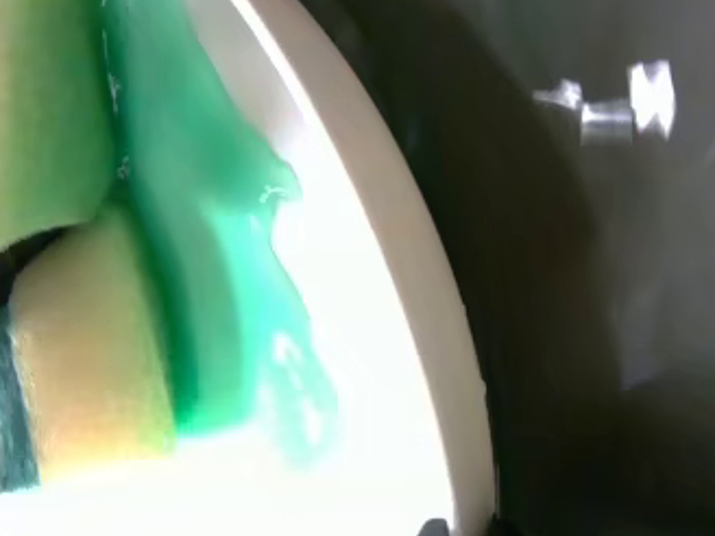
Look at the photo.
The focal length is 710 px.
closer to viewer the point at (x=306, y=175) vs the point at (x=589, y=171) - The point at (x=589, y=171)
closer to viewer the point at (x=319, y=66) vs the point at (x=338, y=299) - The point at (x=319, y=66)
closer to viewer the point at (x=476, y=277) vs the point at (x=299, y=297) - The point at (x=476, y=277)
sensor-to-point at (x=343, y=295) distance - 11.2 cm
